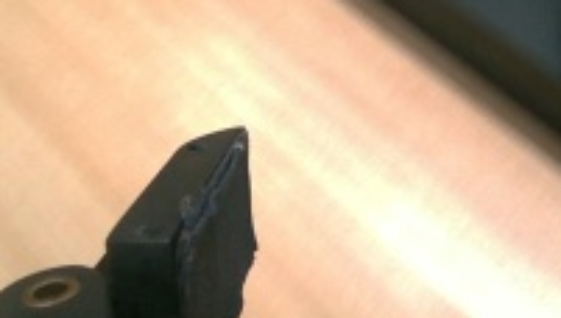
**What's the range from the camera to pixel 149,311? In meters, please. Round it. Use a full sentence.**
Pixel 149,311 sits 0.07 m from the camera.

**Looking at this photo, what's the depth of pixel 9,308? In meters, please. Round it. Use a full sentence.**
Pixel 9,308 appears at a camera distance of 0.07 m.

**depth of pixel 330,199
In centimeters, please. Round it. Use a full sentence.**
From the lens, pixel 330,199 is about 19 cm away.

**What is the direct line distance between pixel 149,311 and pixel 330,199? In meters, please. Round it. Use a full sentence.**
The direct distance between pixel 149,311 and pixel 330,199 works out to 0.12 m.

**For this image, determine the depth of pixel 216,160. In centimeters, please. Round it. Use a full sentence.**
Seen from the camera, pixel 216,160 lies at a depth of 9 cm.

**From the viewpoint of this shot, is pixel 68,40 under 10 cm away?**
no

